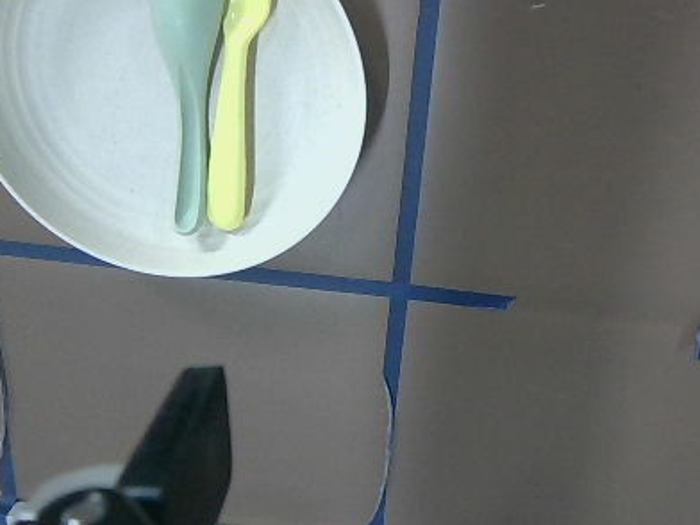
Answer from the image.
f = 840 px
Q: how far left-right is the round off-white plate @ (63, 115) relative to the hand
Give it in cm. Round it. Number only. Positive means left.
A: 20
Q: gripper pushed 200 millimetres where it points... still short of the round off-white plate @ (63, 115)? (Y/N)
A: Y.
